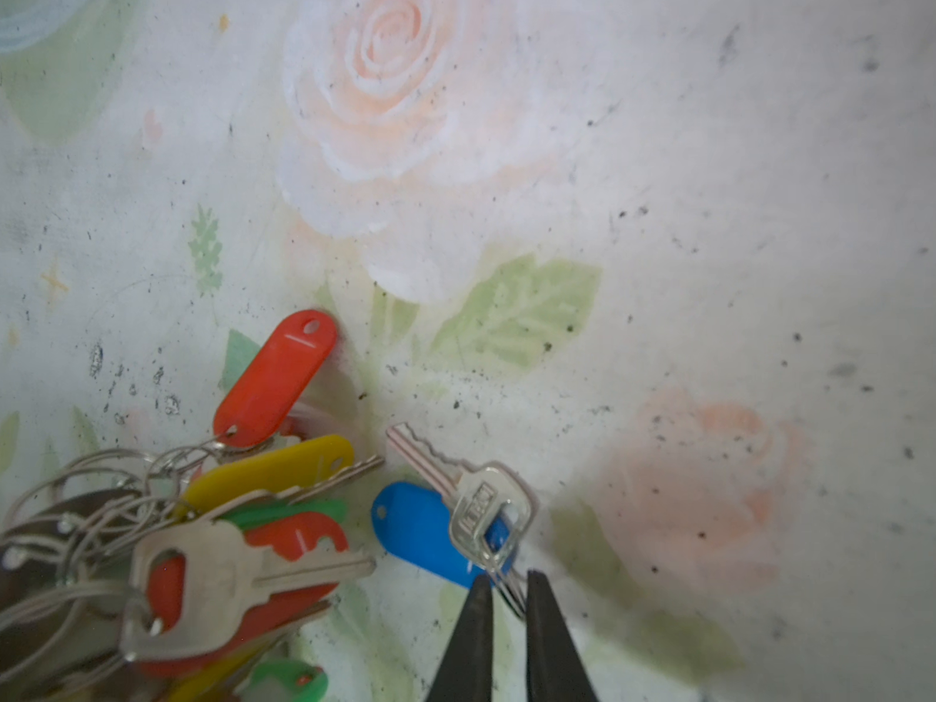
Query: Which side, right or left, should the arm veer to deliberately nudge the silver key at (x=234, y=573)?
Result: left
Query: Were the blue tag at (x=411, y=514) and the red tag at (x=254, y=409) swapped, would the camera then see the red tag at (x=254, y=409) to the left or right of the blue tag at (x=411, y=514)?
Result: right
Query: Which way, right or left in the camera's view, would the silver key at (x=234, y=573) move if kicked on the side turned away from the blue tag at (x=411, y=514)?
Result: right
